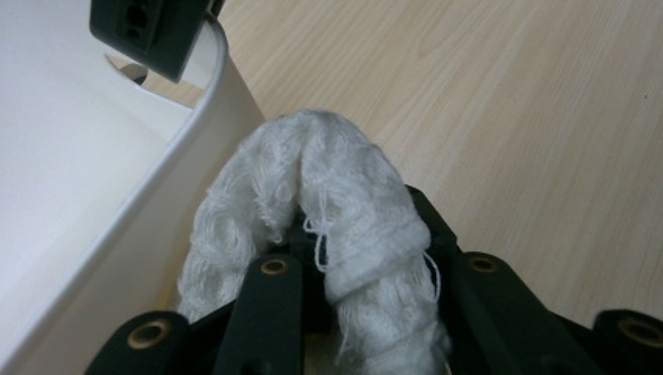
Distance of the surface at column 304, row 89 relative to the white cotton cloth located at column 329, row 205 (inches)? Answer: 8 inches
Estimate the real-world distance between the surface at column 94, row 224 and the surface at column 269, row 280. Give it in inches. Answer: 9 inches
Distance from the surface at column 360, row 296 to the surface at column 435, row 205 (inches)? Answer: 6 inches
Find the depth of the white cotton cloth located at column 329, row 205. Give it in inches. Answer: 3 inches
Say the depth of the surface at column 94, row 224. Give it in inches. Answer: 10 inches
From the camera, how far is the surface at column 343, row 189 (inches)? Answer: 3 inches
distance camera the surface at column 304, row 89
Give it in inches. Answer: 11 inches
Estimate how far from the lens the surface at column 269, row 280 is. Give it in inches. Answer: 3 inches
